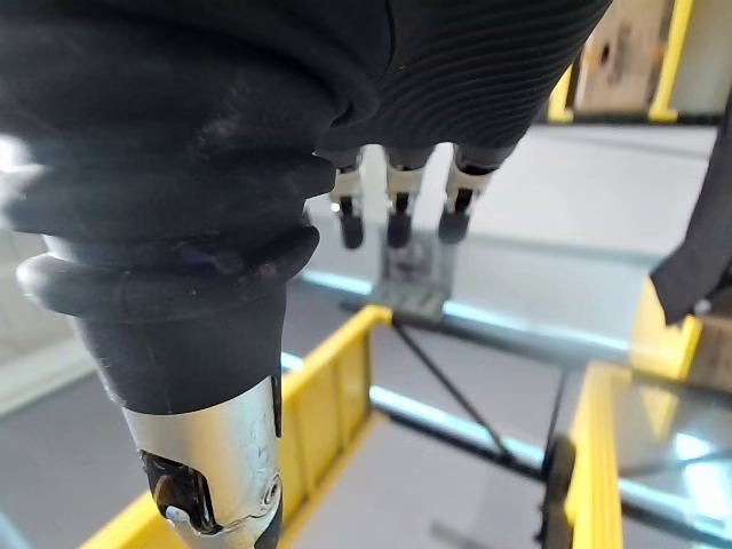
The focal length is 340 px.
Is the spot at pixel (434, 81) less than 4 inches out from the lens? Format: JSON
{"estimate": true}

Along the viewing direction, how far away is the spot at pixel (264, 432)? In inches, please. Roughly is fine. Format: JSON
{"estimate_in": 3}

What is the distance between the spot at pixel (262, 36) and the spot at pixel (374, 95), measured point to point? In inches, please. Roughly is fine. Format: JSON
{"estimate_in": 1}

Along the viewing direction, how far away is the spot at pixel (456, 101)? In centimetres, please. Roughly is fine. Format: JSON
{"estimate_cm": 8}

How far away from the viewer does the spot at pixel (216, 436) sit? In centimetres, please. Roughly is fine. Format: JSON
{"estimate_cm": 8}

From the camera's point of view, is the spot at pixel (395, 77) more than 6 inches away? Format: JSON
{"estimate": false}

